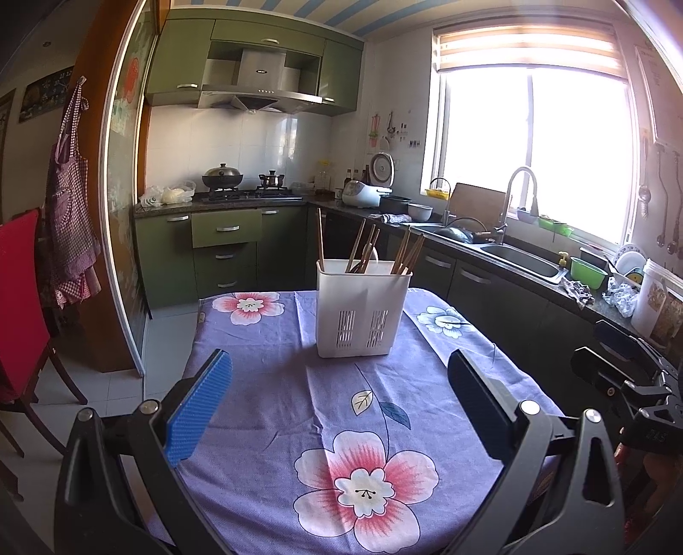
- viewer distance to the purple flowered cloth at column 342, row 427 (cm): 30.4
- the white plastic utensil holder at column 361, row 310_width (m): 0.138
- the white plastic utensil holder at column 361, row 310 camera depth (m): 0.404
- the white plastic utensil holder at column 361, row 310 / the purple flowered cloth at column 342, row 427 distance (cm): 17.9
